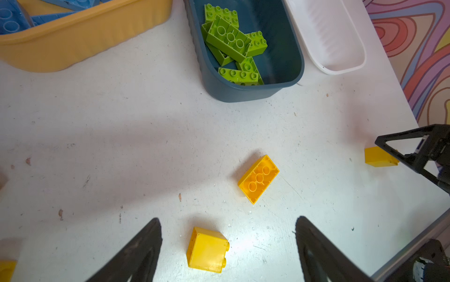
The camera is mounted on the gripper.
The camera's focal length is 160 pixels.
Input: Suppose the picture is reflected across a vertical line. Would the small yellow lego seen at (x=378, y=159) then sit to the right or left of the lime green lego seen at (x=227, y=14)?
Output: left
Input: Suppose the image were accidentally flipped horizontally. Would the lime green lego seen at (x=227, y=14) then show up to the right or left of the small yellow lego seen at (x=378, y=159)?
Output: right
